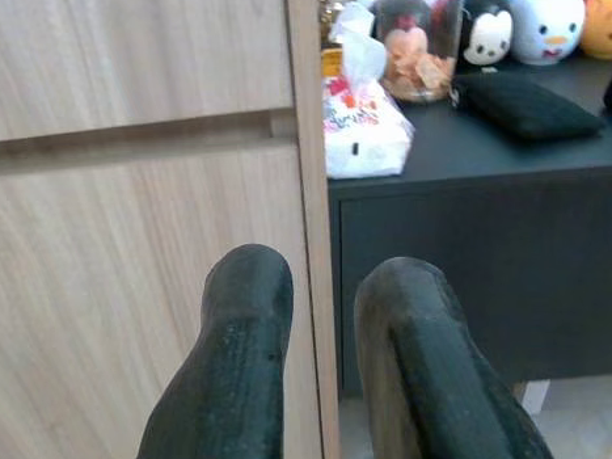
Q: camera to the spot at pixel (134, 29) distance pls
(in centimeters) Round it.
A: 29 cm
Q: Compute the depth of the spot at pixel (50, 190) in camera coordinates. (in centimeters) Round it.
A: 34 cm
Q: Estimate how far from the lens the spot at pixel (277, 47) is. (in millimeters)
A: 308 mm
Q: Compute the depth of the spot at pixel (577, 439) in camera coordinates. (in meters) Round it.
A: 0.92 m
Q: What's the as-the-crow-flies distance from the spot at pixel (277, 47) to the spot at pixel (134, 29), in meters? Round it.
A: 0.08 m
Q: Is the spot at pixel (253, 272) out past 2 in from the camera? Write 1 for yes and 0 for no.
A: 1
